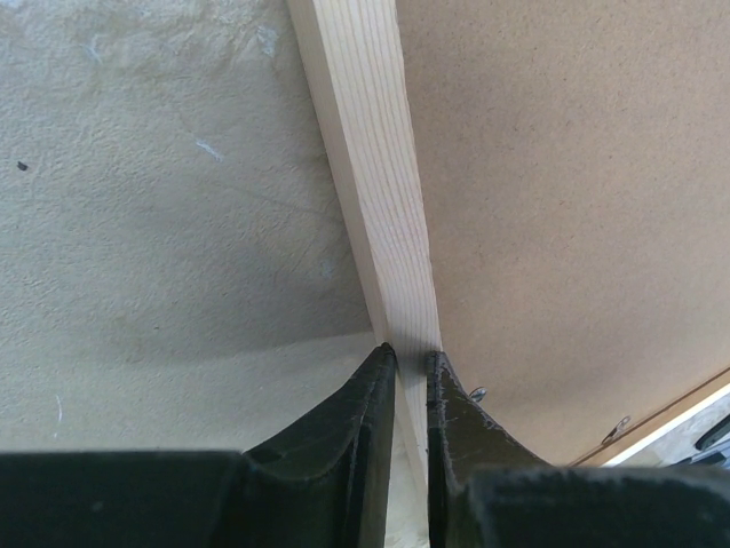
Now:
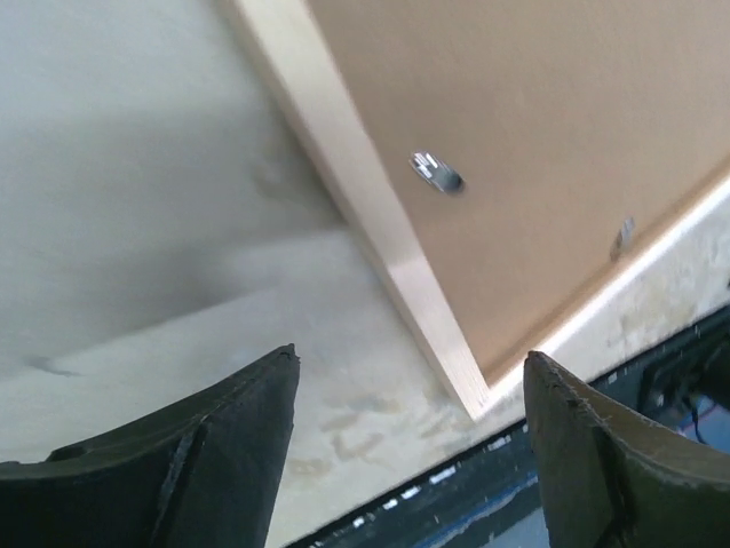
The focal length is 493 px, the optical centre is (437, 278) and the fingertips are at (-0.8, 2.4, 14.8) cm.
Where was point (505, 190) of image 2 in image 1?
[536, 407]
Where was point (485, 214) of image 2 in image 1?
[514, 424]
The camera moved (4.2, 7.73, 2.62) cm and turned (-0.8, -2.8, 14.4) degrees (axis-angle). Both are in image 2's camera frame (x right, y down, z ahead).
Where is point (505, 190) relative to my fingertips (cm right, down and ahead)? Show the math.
Same point in image 1: (536, 407)
Lens distortion: small
Corrected for the turn = (536, 407) rotated by (0.8, 2.8, -14.4) degrees = (589, 369)
Disparity in y = 369 − 190 = 179 px
Pixels from centre = 369 − 278 = 91 px
Depth = (focal length × move down − pixels from centre × move ahead) / disparity = (493 × 7.73 − 91 × 2.62) / 179 = (3810.89 − 238.42) / 179 = 3572.47 / 179 = 20.0 cm
Right of the camera = (x − centre x) × depth / focal length = (505 − 437) × 20.0 / 493 = 2.8 cm
Down from the camera = (y − centre y) × depth / focal length = (190 − 278) × 20.0 / 493 = -3.6 cm
Offset = (right, down, depth) − fingertips = (2.8, -3.6, 20.0) − (-0.8, 2.4, 14.8) = (3.6, -6.0, 5.2) cm
Between the fingers? no
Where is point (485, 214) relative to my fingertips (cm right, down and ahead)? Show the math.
Same point in image 1: (514, 424)
Lens distortion: small
Corrected for the turn = (514, 424) rotated by (0.8, 2.8, -14.4) degrees = (572, 391)
Disparity in y = 391 − 214 = 177 px
Pixels from centre = 391 − 278 = 113 px
Depth = (focal length × move down − pixels from centre × move ahead) / disparity = (493 × 7.73 − 113 × 2.62) / 177 = (3810.89 − 296.06) / 177 = 3514.83 / 177 = 19.9 cm
Right of the camera = (x − centre x) × depth / focal length = (485 − 437) × 19.9 / 493 = 1.9 cm
Down from the camera = (y − centre y) × depth / focal length = (214 − 278) × 19.9 / 493 = -2.6 cm
Offset = (right, down, depth) − fingertips = (1.9, -2.6, 19.9) − (-0.8, 2.4, 14.8) = (2.7, -5.0, 5.1) cm
Between the fingers? no
